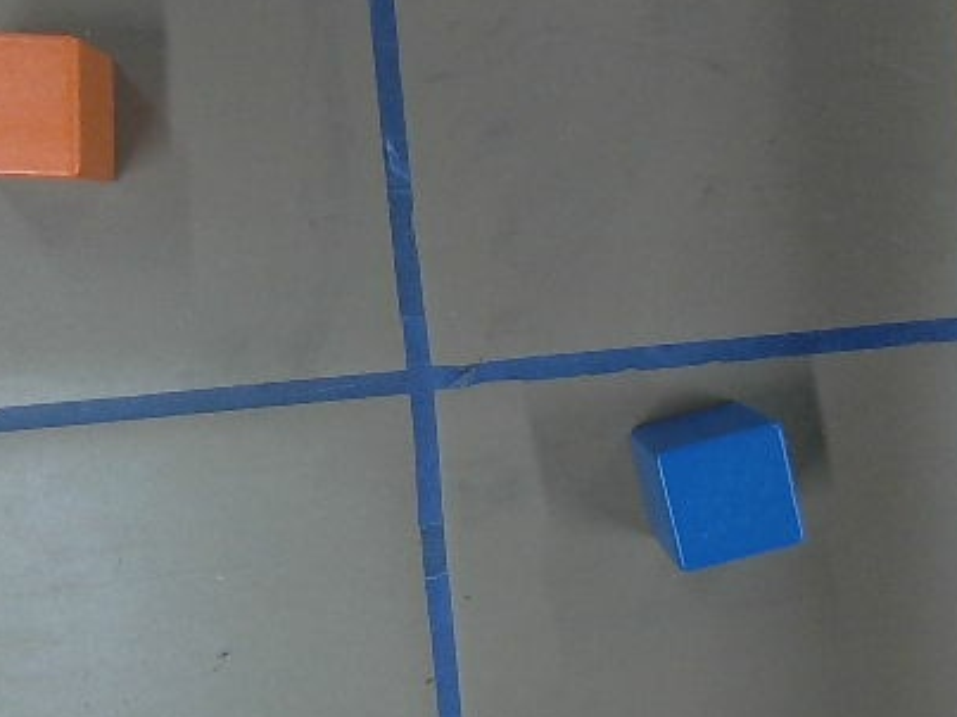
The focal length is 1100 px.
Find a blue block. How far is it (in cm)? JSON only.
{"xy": [713, 466], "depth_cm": 41.3}
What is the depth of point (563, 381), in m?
0.456
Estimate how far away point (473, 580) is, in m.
0.468
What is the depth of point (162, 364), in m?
0.449
